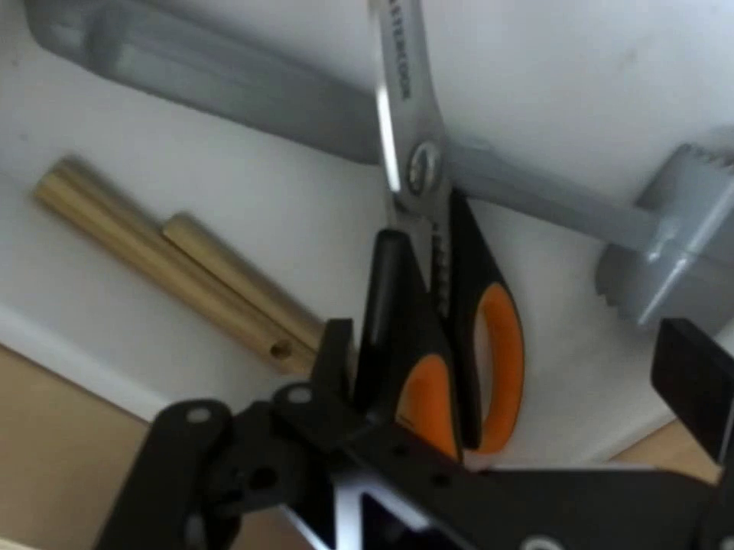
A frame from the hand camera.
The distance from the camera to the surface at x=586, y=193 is 16.6 centimeters.
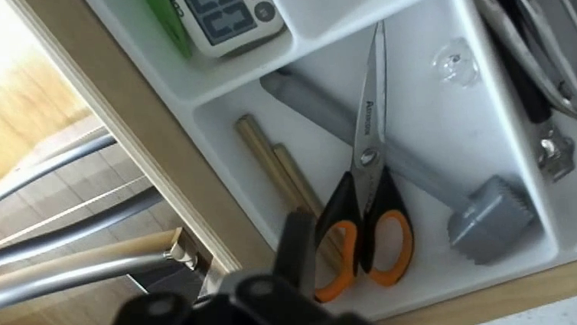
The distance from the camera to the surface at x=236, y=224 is 39.0 centimeters.
